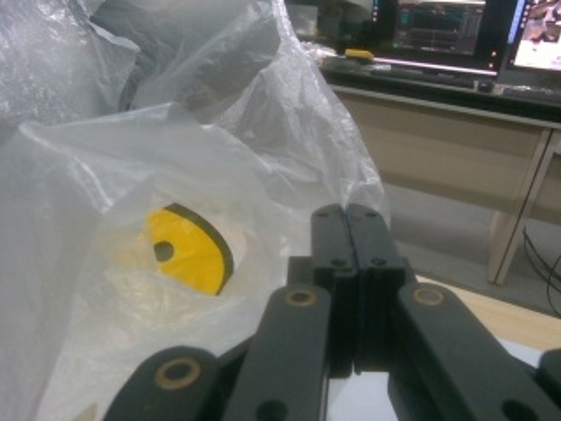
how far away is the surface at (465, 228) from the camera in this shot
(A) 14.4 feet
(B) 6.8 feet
B
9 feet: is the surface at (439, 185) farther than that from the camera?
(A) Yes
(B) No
B
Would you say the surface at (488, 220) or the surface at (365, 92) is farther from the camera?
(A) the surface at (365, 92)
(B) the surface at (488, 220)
B
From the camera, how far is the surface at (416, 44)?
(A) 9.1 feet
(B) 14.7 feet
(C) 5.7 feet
C
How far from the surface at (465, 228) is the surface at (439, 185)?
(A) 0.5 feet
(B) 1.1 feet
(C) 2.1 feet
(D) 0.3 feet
C
